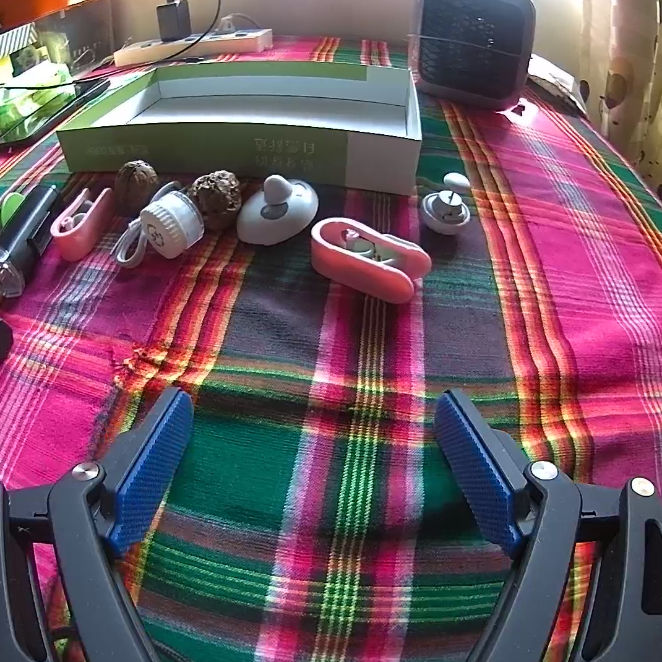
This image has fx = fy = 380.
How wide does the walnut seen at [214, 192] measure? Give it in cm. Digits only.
2
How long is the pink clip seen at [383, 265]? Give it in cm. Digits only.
5
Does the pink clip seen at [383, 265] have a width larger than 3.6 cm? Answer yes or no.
No.
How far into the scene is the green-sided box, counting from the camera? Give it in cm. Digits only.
28
